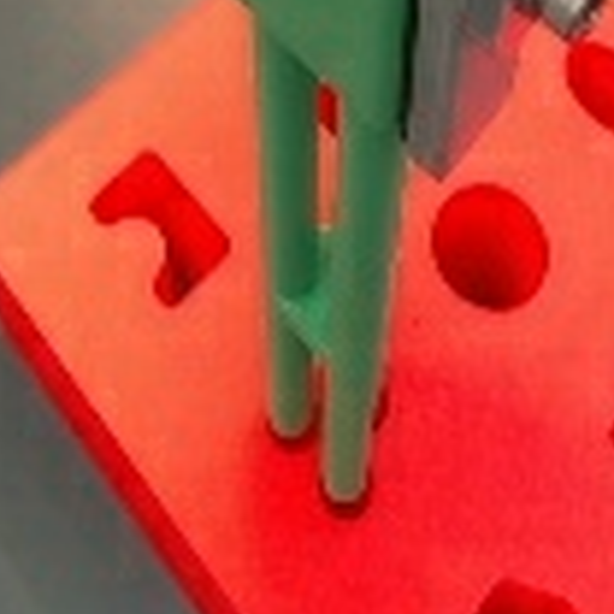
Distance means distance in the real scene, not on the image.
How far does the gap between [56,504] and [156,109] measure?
10.1 centimetres

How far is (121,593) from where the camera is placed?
289mm

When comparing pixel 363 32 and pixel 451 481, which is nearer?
pixel 363 32

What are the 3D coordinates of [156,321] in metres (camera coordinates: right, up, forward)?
(-0.044, -0.003, 0.270)

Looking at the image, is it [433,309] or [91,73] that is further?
[91,73]

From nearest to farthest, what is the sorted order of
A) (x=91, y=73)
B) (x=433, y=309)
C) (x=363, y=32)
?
(x=363, y=32)
(x=433, y=309)
(x=91, y=73)

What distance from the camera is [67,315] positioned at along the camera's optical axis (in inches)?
10.61

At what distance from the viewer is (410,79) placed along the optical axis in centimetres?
12.4

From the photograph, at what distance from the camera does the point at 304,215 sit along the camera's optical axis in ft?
0.61

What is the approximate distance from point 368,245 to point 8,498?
7.07 inches

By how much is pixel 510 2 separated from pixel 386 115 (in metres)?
0.02

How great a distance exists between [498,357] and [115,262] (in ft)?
0.38

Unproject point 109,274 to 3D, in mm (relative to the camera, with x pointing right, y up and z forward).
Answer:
(-59, 8, 275)

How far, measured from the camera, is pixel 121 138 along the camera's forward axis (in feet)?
0.97

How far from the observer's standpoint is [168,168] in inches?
11.50

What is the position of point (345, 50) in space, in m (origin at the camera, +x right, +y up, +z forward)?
(0.005, 0.027, 0.126)

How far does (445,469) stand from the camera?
25.3 cm

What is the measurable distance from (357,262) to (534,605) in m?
0.11

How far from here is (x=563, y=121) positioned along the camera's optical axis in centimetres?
30.2

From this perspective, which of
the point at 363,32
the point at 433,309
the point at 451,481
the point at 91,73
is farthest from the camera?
the point at 91,73

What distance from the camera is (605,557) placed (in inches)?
9.61

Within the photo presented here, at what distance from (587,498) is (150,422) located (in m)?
0.12
